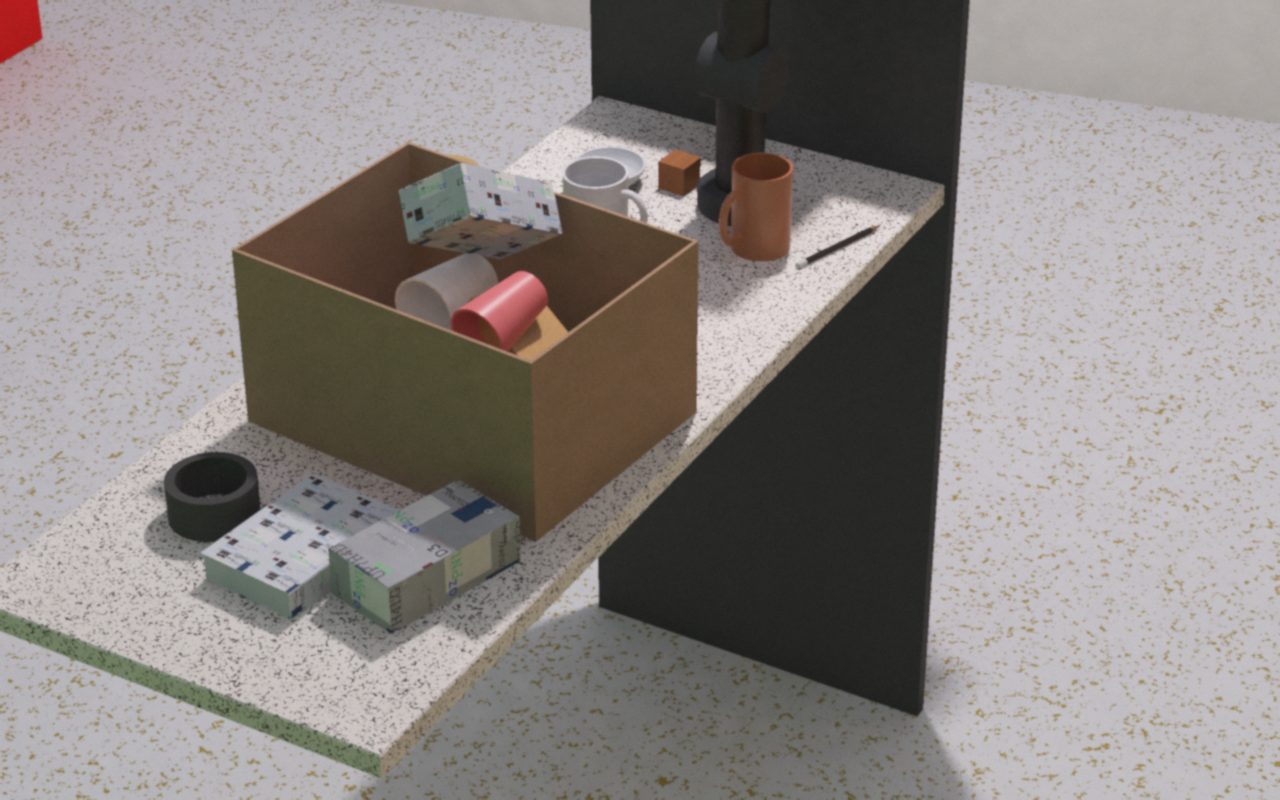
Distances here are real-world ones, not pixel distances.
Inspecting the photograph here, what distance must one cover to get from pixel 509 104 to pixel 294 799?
2.111m

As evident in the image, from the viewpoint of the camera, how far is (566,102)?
5691mm

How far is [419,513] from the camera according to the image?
290.1cm

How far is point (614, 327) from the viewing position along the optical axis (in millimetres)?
2954

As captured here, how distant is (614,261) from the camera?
10.257ft

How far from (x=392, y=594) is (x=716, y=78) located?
3.009 feet

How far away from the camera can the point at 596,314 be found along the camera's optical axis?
2.918 metres

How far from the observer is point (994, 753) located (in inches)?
157.58

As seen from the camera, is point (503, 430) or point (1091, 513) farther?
point (1091, 513)

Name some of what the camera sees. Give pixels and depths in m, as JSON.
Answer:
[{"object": "box", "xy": [480, 211], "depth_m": 2.997}, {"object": "book", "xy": [291, 545], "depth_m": 2.897}]

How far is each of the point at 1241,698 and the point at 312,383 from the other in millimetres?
1673

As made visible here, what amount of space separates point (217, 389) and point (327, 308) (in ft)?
6.113

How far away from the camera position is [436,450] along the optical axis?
298.5 cm

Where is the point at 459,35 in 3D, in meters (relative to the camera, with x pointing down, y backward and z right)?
(-0.765, -5.950, -0.379)

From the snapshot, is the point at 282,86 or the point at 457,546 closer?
the point at 457,546

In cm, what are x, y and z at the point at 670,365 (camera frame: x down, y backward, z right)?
(-3.7, -308.0, 3.3)

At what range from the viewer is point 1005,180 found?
5412 millimetres

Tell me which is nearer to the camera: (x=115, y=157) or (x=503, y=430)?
(x=503, y=430)
